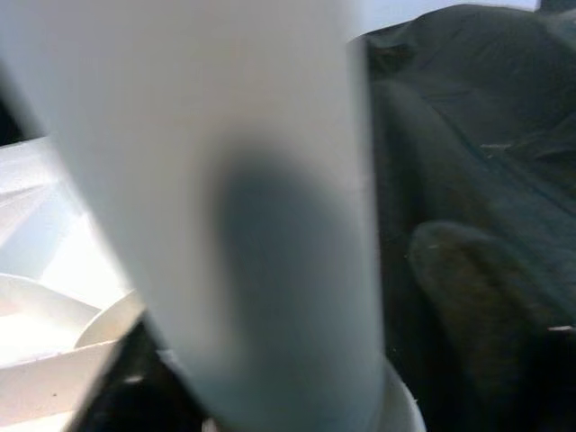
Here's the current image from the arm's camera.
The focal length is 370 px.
Camera distance of pixel <254, 151>? A rough figure will do.
Its depth is about 11 centimeters.
Camera distance of pixel <228, 151>? A rough figure will do.
Its depth is about 11 centimeters.
Camera distance of pixel <244, 131>? A rough figure will do.
Its depth is about 11 centimeters.
Camera distance of pixel <283, 189>? A rough figure will do.
Its depth is about 10 centimeters.
Camera distance of pixel <269, 175>? A rough figure will do.
Its depth is about 10 centimeters.
Camera distance of pixel <245, 260>? A rough figure will do.
Its depth is about 8 centimeters.
What is the distance between the camera and pixel <240, 175>? A rough figure will do.
11 centimeters or so.
How far apart, point to point, are pixel <240, 175> and pixel <245, 260>? A rough figure will do.
Estimated: 3 centimeters.
